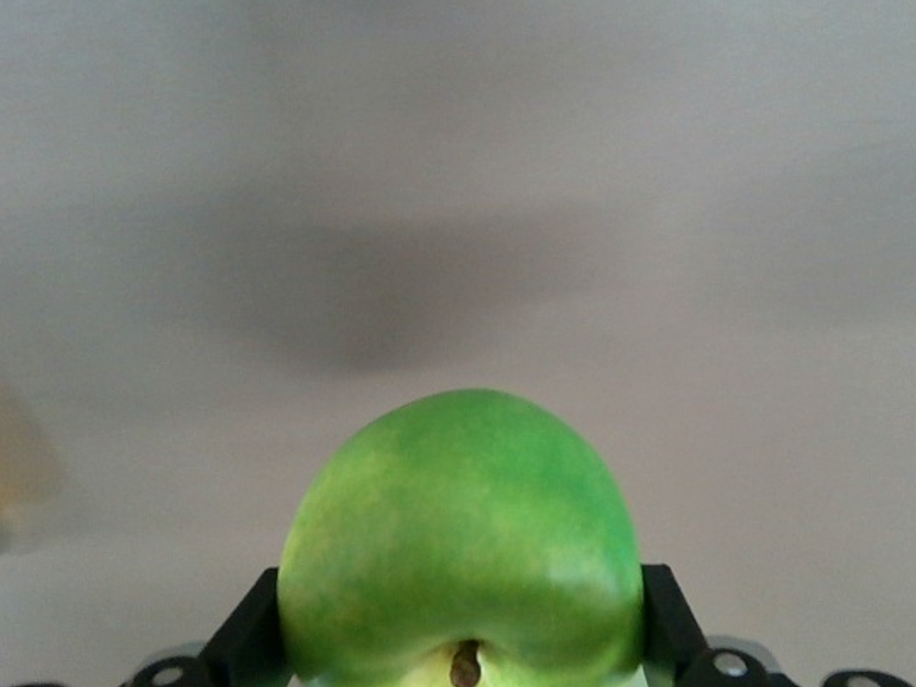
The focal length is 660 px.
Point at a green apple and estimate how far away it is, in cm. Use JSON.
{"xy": [461, 581], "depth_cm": 11.7}
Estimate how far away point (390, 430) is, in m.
0.14
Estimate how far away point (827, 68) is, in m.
0.26
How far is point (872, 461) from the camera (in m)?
0.38
